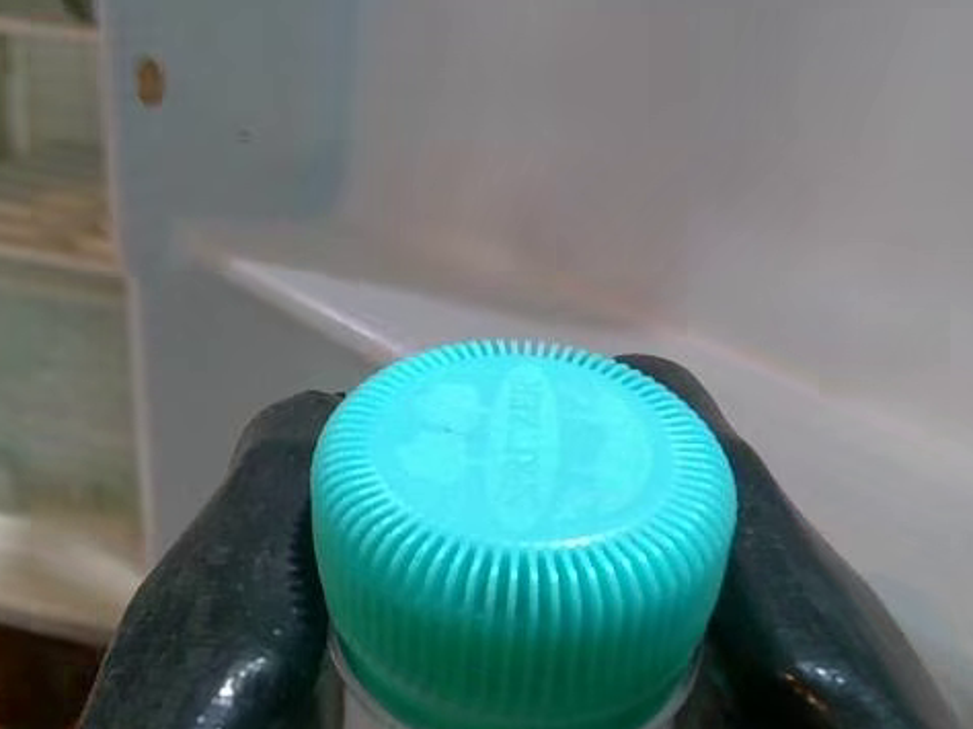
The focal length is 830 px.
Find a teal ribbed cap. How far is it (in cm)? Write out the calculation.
Position in the image: (522, 504)
Edge pixels: (317, 550), (727, 550)
Size in the image = 727 - 317 = 410 px
Physical size ≈ 3.0 cm
Depth = focal length · physical size / size in the image = 830 · 3.0 / 410 = 6.1 cm
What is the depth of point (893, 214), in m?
0.188
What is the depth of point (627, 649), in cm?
5.6
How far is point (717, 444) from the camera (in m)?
0.067
